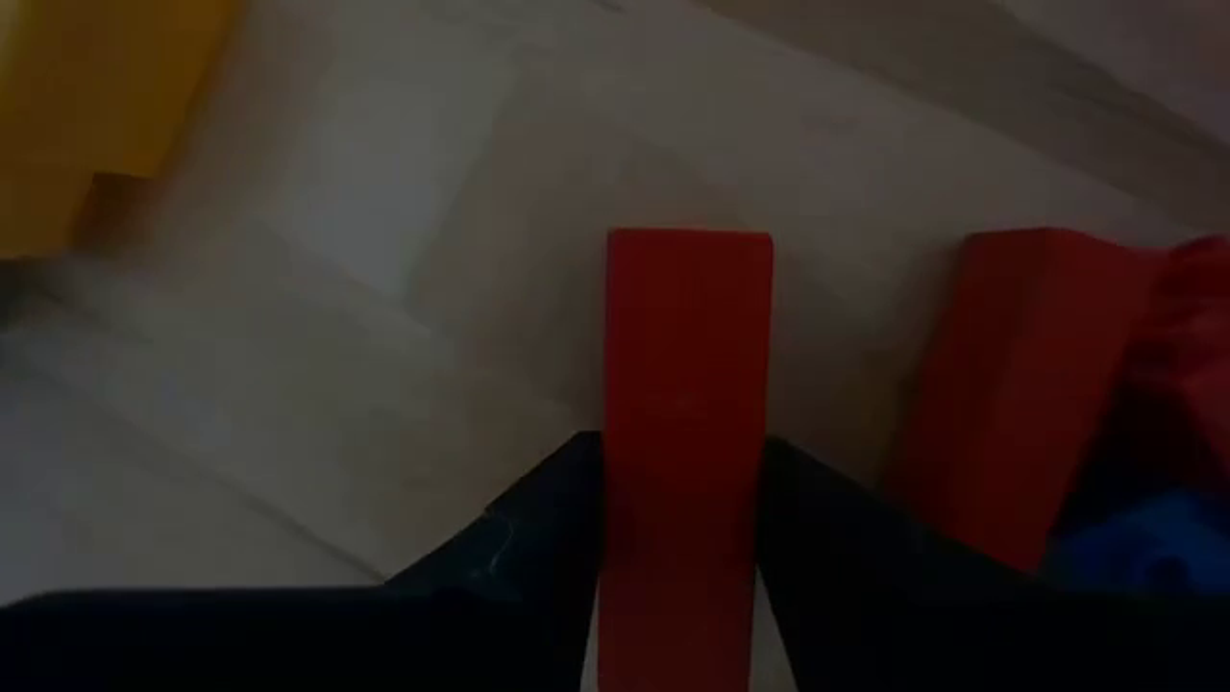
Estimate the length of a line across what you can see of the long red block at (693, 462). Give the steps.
True size ≈ 2.2 cm
Edge pixels: (606, 460), (758, 464)
Size in the image = √((758 - 606)² + (464 - 460)²) = 152 px
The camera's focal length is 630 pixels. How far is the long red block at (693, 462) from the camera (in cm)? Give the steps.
Distance = focal length × true size / size in the image = 630 × 2.2 / 152 = 9.1 cm
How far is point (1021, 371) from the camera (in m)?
0.09
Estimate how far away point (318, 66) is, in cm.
10.9
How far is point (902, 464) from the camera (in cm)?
10.5
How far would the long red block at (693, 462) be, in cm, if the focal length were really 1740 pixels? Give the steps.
Distance = focal length × true size / size in the image = 1740 × 2.2 / 152 = 25.2 cm
